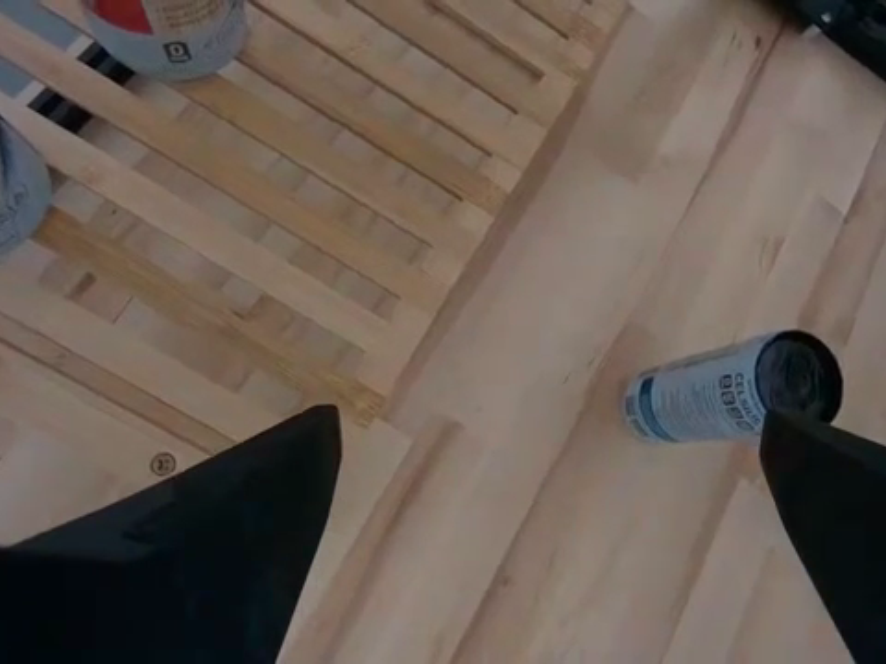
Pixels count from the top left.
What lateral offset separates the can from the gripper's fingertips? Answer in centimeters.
Right: 10.5 cm
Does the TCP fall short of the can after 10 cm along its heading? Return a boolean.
True
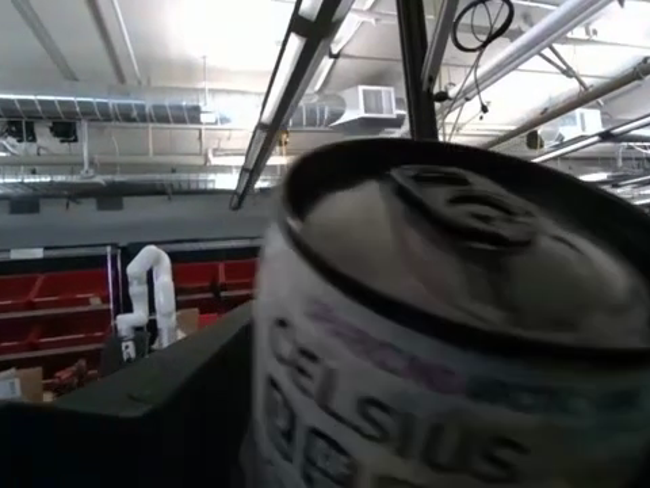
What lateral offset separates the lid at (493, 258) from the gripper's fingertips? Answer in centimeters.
Right: 1.0 cm
